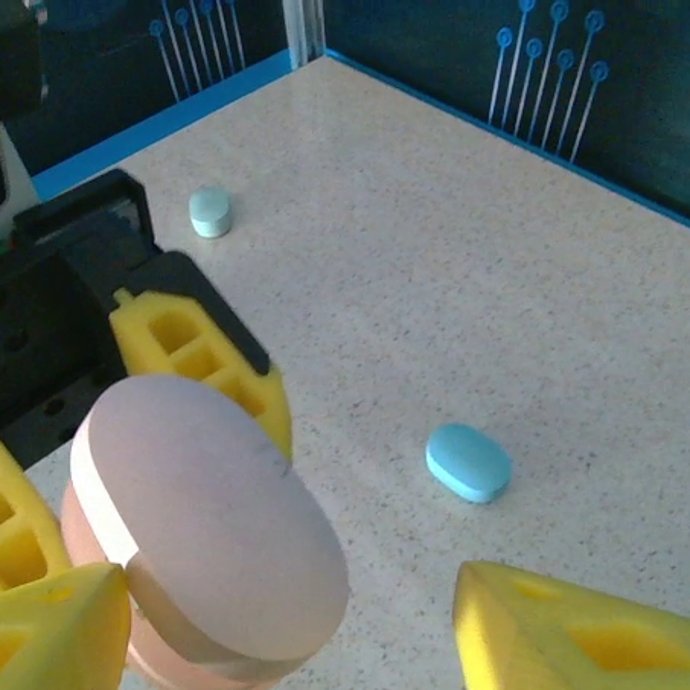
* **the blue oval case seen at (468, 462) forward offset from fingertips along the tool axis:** 26 centimeters.
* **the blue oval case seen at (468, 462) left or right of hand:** Right.
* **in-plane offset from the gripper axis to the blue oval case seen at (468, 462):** Right by 12 centimeters; down by 16 centimeters.
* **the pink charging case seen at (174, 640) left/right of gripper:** Left.
